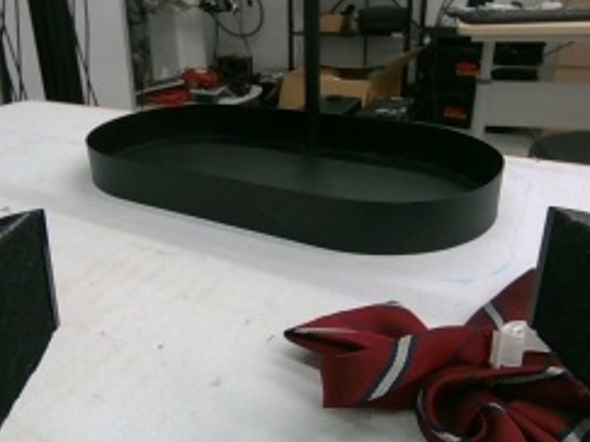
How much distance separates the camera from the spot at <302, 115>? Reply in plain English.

The estimated depth of the spot at <302, 115> from the camera is 43.1 cm.

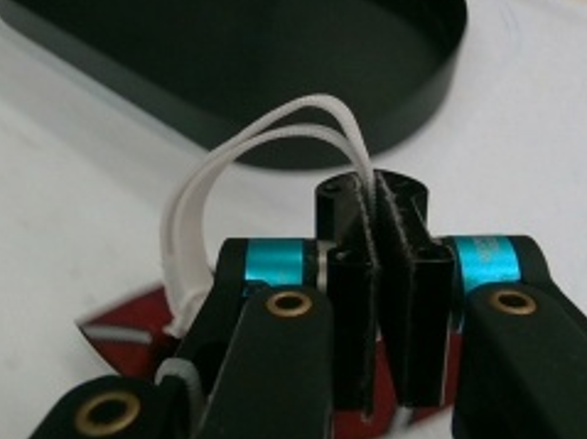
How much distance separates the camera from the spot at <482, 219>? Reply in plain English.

The estimated depth of the spot at <482, 219> from the camera is 21.5 cm.

